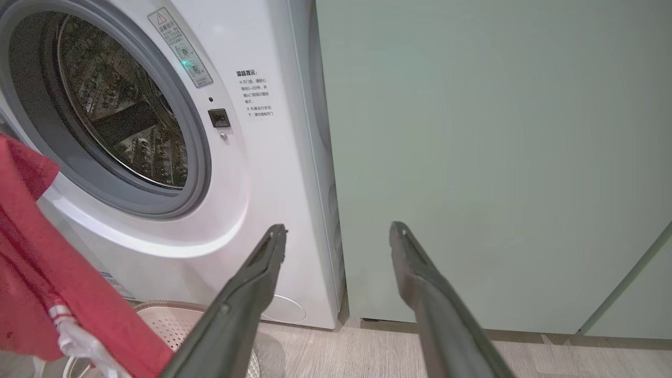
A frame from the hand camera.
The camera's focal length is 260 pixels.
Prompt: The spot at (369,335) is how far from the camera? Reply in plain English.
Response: Measured from the camera, the spot at (369,335) is 0.563 meters away.

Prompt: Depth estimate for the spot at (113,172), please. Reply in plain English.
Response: Seen from the camera, the spot at (113,172) lies at a depth of 0.488 meters.

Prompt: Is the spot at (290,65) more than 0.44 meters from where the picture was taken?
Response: no

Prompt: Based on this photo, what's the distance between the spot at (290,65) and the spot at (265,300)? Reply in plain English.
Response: A straight line from the spot at (290,65) to the spot at (265,300) would be 0.234 meters long.

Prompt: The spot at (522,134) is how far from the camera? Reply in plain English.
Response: Relative to the camera, the spot at (522,134) sits at a depth of 0.252 meters.

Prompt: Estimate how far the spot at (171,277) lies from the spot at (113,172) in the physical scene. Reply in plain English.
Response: The segment joining the spot at (113,172) and the spot at (171,277) has a length of 0.245 meters.

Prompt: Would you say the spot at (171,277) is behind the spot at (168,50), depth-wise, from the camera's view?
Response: yes

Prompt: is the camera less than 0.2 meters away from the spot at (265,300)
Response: yes

